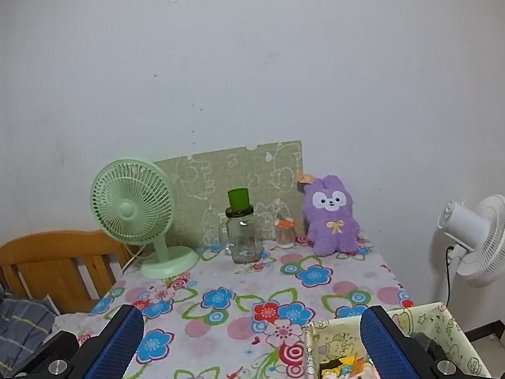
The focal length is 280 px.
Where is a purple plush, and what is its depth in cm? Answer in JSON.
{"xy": [334, 228], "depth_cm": 66.8}
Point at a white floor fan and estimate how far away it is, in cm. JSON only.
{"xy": [487, 233], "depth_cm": 57.4}
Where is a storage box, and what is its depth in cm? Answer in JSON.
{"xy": [329, 339], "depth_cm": 32.7}
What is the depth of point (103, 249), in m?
0.84
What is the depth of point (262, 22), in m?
0.61
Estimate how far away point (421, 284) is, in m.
0.87
